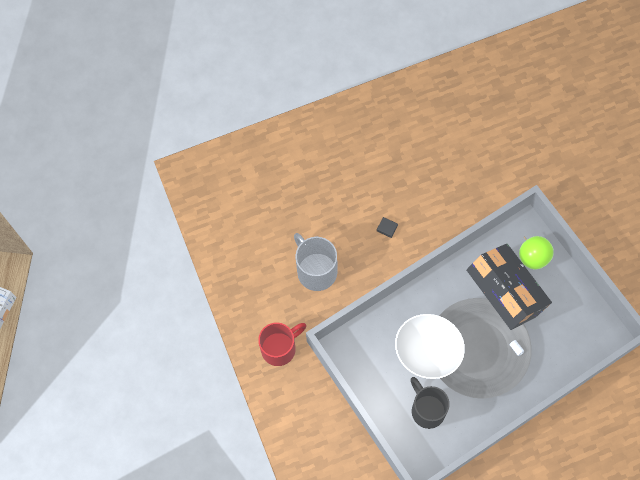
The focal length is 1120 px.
<question>Please tell me the depth of point (313, 251) as seen from the camera.</question>
<answer>2.46 m</answer>
<question>Please tell me the depth of point (68, 229) as seen from the camera.</question>
<answer>3.19 m</answer>
<question>Please tell me the depth of point (507, 333) as seen from the camera.</question>
<answer>2.40 m</answer>
<question>Please tell me the depth of the mug near (279, 342) as seen from the camera.</question>
<answer>2.41 m</answer>
